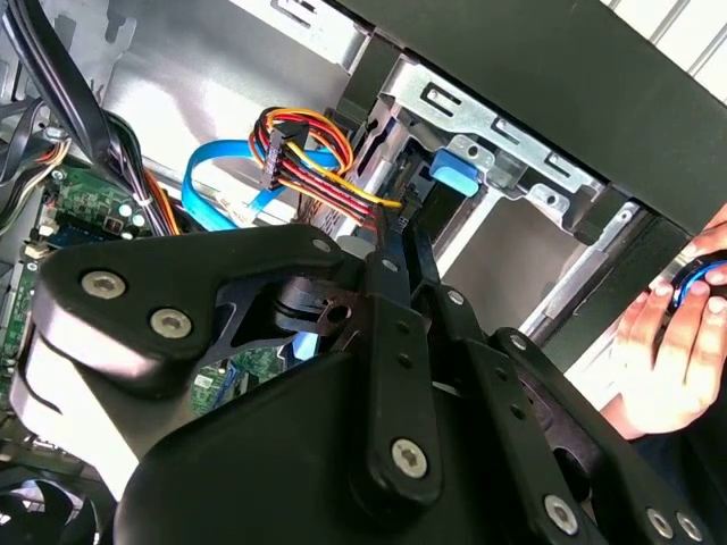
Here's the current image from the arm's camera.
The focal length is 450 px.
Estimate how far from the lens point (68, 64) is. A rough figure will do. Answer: approximately 16 cm
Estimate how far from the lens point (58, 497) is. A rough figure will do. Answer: approximately 32 cm
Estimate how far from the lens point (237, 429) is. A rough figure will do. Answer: approximately 7 cm
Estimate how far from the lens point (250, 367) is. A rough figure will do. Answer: approximately 35 cm
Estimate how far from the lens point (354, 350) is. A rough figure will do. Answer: approximately 10 cm
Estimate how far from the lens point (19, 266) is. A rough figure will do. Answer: approximately 31 cm
